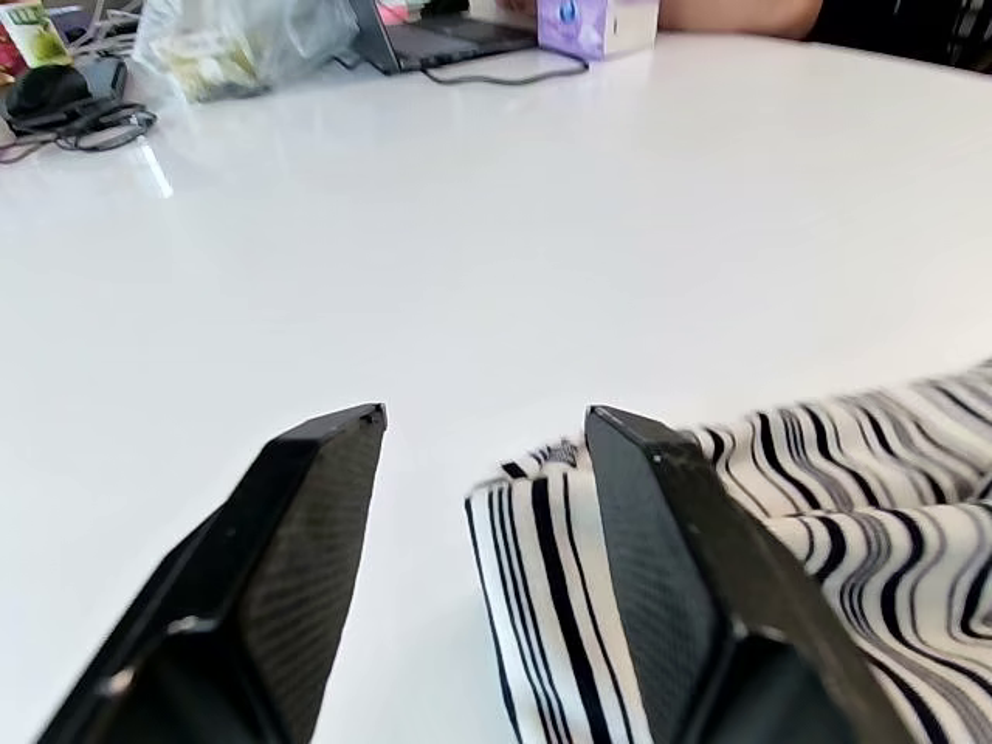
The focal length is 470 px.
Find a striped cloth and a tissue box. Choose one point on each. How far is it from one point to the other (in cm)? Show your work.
Striped cloth: pixel (870, 481), depth ≈ 15.3 cm
Tissue box: pixel (591, 30), depth ≈ 56.6 cm
Gap in the image plane ≈ 47.0 cm
Depth gap = 56.6 - 15.3 = 41.3 cm
Total distance = sqrt(gap in the image plane^2 + depth gap^2) = sqrt(47.0^2 + 41.3^2) = 62.6 cm
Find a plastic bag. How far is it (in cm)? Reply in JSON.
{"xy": [219, 47], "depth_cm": 51.5}
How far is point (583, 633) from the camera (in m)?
0.118
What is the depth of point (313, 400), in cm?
20.2
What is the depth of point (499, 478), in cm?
16.4
